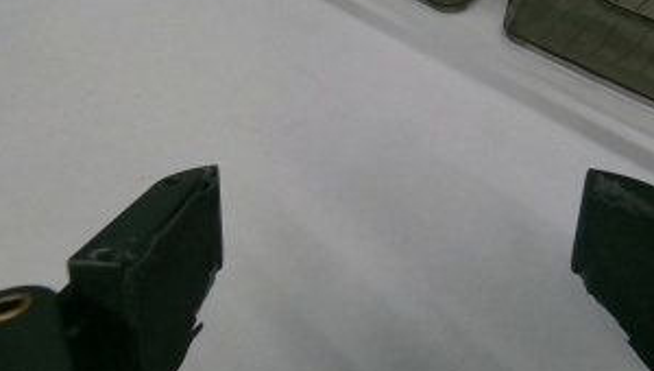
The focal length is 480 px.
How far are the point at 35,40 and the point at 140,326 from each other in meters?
0.228

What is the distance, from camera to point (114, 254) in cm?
6.5

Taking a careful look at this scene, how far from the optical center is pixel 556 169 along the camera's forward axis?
0.158m

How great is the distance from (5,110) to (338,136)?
0.479ft

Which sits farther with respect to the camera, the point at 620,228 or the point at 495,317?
the point at 495,317

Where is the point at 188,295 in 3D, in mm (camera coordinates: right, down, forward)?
(-23, 18, 82)

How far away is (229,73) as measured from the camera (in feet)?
0.679

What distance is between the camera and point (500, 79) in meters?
0.187

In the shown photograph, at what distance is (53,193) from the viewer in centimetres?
17.6

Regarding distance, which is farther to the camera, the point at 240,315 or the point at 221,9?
the point at 221,9

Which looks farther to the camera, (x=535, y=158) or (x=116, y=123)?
(x=116, y=123)

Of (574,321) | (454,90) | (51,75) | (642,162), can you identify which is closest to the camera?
(574,321)

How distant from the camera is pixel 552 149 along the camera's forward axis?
0.163m

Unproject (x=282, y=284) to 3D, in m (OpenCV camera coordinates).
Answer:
(-0.013, 0.029, 0.144)

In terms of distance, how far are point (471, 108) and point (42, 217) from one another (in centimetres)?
16.0

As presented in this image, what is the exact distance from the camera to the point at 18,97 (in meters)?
0.212

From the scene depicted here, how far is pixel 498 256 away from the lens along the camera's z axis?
0.465 feet

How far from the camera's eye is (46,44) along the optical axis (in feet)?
0.772

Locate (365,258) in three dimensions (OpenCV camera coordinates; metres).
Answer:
(0.012, 0.022, 0.146)

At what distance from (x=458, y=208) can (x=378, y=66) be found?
77 millimetres

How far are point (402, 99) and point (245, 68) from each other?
71 millimetres

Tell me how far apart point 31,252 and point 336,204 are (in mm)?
101

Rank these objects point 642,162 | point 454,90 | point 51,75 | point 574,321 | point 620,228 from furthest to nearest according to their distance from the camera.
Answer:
1. point 51,75
2. point 454,90
3. point 642,162
4. point 574,321
5. point 620,228
